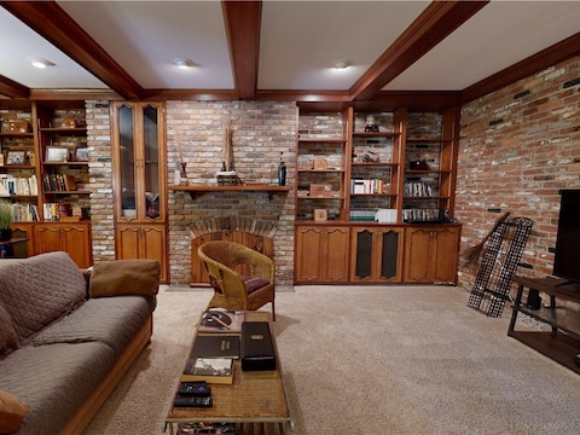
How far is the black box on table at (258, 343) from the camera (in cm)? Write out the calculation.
Endpoints: (258, 321), (258, 370)
Physical span ≈ 27.4 cm
Span in pixels = 370 - 321 = 49 px
Focal length ≈ 290 px
Distance = focal length · physical span / span in pixels = 290 · 27.4 / 49 = 162.2 cm
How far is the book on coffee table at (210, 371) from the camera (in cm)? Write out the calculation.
Endpoints: (183, 371), (233, 374)
Physical span ≈ 25.2 cm
Span in pixels = √((233 - 183)² + (374 - 371)²) = 50 px
Distance = focal length · physical span / span in pixels = 290 · 25.2 / 50 = 146.2 cm
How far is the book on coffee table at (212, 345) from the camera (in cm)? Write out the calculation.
Endpoints: (191, 346), (240, 347)
Physical span ≈ 28.2 cm
Span in pixels = √((240 - 191)² + (347 - 346)²) = 49 px
Distance = focal length · physical span / span in pixels = 290 · 28.2 / 49 = 166.9 cm
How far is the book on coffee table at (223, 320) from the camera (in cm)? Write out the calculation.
Endpoints: (199, 321), (244, 320)
Physical span ≈ 30.6 cm
Span in pixels = √((244 - 199)² + (321 - 320)²) = 45 px
Distance = focal length · physical span / span in pixels = 290 · 30.6 / 45 = 197.2 cm
